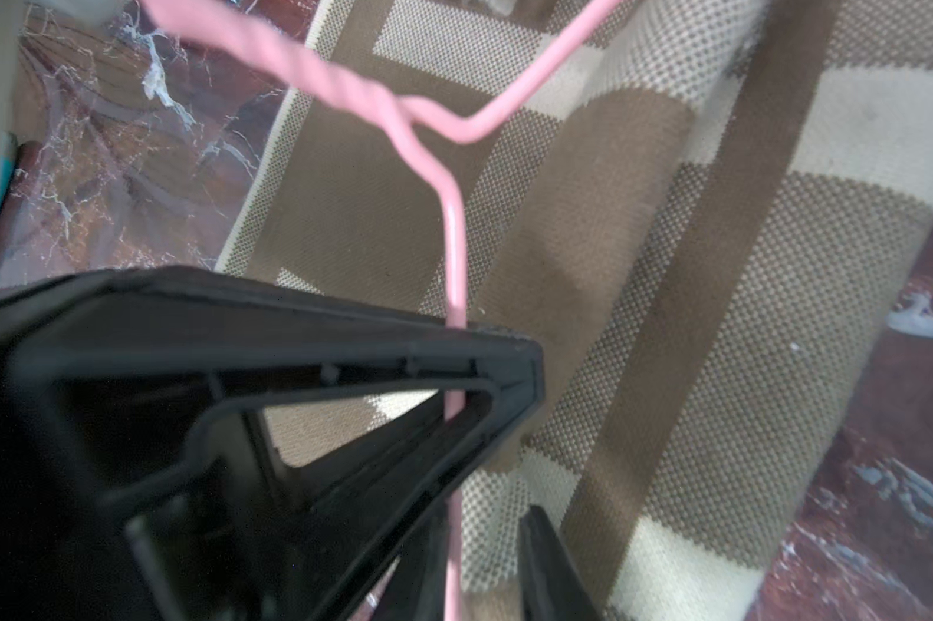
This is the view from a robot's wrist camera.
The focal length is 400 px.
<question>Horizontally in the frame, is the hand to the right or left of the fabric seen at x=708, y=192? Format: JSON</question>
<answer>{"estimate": "left"}</answer>
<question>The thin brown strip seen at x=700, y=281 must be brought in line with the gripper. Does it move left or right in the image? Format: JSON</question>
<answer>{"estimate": "left"}</answer>
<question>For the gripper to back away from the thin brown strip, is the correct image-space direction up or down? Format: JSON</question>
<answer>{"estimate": "down"}</answer>
